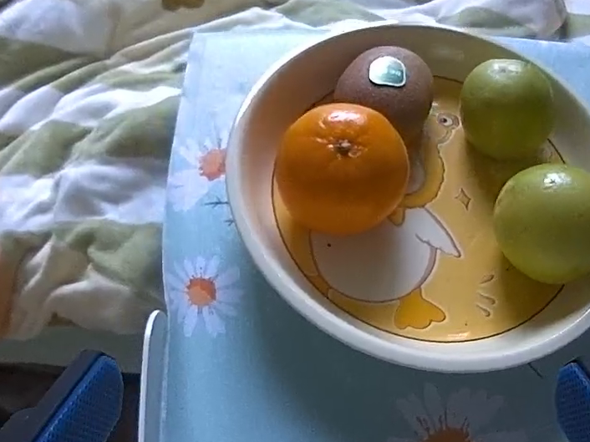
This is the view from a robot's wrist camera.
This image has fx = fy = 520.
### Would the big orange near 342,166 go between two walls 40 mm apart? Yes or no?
No.

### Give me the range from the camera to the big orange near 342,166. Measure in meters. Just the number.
0.205

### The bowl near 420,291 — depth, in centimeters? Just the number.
22.8

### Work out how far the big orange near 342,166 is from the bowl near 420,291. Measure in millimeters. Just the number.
68

